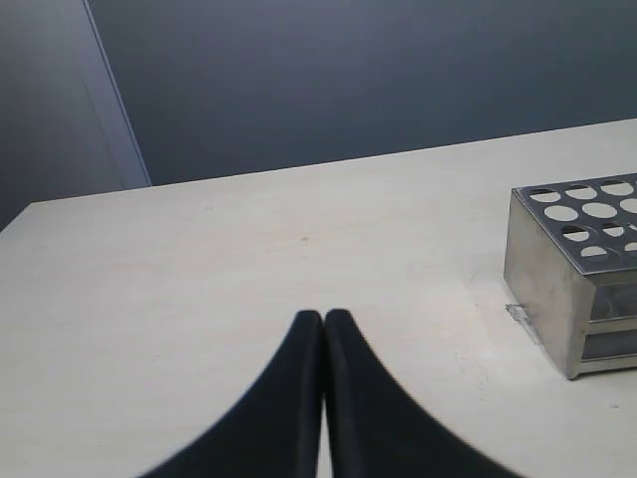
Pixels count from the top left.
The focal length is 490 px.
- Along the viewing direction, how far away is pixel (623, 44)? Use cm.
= 95.4
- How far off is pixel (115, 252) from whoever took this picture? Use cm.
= 56.8
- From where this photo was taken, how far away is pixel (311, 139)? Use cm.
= 103.9
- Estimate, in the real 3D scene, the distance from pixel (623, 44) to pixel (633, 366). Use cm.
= 84.5
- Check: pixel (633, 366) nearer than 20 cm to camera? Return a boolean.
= false
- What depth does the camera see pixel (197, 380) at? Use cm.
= 37.8
